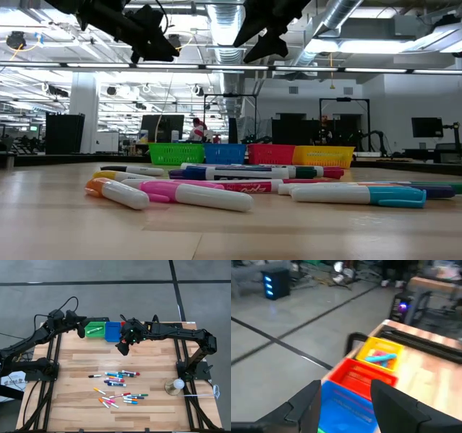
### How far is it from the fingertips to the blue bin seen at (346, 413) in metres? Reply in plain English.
I estimate 0.332 meters.

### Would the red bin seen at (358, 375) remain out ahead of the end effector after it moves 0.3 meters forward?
yes

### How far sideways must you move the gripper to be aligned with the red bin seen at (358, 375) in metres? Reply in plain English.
Roughly 0.068 meters to the right for the red bin seen at (358, 375).

